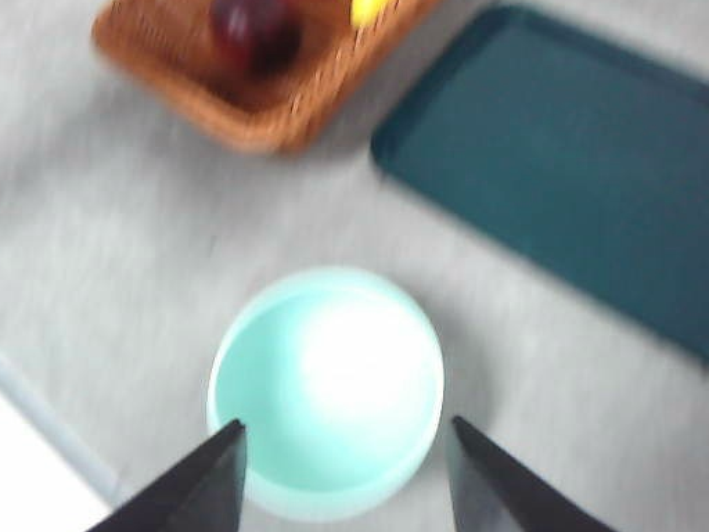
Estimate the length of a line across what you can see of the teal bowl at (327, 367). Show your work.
Actual size ≈ 12.5 cm
Opposite edges: (209, 394), (442, 394)
Apparent size = 442 - 209 = 233 px
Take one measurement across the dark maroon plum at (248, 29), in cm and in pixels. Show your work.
Actual size ≈ 5.5 cm
Opposite edges: (220, 49), (288, 3)
Apparent size = √((288 - 220)² + (49 - 3)²) = 82 px
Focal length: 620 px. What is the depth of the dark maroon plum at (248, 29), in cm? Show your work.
Distance = focal length × actual size / apparent size = 620 × 5.5 / 82 = 41.6 cm
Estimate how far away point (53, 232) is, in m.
0.454
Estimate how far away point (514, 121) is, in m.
0.400
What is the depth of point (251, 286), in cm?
40.3
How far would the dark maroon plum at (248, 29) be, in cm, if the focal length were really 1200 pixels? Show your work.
Distance = focal length × actual size / apparent size = 1200 × 5.5 / 82 = 80.5 cm
